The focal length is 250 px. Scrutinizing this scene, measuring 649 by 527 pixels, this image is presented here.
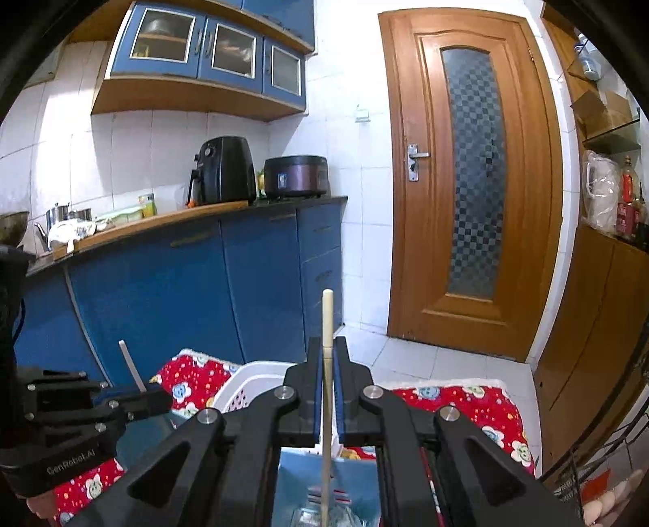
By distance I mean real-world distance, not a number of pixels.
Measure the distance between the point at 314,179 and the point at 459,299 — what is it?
0.93 meters

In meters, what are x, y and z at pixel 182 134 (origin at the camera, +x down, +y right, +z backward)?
(-0.713, -0.691, -0.902)

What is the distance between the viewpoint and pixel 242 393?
0.26 metres

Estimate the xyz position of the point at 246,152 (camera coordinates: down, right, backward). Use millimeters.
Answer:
(-534, -327, -894)

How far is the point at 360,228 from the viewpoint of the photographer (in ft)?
4.33

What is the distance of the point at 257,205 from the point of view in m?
0.77

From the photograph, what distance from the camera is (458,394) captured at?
0.28 metres

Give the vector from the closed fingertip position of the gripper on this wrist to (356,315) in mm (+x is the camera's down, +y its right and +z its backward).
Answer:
(178, 191, -1395)

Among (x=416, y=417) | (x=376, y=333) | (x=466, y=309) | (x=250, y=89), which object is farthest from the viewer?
(x=376, y=333)

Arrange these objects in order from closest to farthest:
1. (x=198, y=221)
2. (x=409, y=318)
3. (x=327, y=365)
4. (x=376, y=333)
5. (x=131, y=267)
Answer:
(x=327, y=365)
(x=131, y=267)
(x=198, y=221)
(x=409, y=318)
(x=376, y=333)

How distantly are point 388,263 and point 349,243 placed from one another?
0.24 metres

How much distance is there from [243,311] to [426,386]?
66.6 centimetres

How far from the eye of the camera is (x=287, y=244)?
0.97 metres

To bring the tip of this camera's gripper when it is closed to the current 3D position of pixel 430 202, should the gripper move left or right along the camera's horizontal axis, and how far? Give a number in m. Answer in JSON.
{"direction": "right", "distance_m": 0.499}

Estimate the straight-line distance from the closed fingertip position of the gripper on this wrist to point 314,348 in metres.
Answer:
0.02

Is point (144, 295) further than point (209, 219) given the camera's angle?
No

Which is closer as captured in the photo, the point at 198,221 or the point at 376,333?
the point at 198,221

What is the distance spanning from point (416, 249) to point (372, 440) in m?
1.21

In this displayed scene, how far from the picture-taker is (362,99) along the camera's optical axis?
3.423ft

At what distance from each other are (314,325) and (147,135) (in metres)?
1.26

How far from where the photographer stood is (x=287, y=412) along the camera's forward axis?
74 mm

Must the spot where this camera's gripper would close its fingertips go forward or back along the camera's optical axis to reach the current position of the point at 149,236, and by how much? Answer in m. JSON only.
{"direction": "forward", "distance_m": 0.357}

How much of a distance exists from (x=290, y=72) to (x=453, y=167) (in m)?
1.00

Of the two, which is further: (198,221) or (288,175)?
(288,175)

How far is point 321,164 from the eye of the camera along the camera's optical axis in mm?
1088

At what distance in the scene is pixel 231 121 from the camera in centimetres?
111.8

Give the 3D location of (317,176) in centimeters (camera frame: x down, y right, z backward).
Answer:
(-49.3, -3.6, -109.5)
